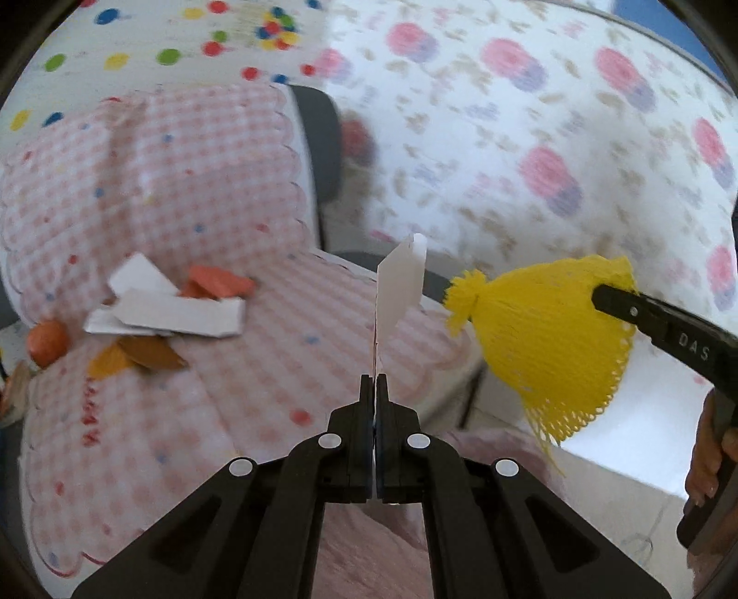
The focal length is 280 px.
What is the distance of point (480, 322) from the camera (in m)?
0.219

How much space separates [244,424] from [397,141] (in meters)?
0.671

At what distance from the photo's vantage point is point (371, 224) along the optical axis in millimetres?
758

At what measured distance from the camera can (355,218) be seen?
77.8 cm

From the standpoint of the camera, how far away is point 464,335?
328mm

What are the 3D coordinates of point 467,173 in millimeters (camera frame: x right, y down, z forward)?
(214, -309, 546)

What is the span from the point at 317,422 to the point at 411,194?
0.594 metres

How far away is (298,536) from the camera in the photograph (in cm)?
4.2

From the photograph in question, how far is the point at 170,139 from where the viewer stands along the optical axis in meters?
0.284

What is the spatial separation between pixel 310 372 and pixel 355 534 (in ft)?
0.600

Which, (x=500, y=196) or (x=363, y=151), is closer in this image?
(x=500, y=196)

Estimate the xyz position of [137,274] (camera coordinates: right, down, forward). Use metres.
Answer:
(-0.322, -0.055, 0.292)

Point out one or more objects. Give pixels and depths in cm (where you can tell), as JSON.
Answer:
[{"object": "orange knitted scrap", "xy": [218, 284], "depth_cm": 33.6}, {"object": "pink gingham-covered chair", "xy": [285, 368], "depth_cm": 26.2}, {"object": "orange ball", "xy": [47, 339]}]

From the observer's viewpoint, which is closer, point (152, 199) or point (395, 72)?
point (152, 199)

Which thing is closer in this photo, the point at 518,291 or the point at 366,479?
the point at 366,479

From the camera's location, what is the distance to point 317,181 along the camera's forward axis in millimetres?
483

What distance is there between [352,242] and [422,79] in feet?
1.656

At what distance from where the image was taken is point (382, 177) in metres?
0.673
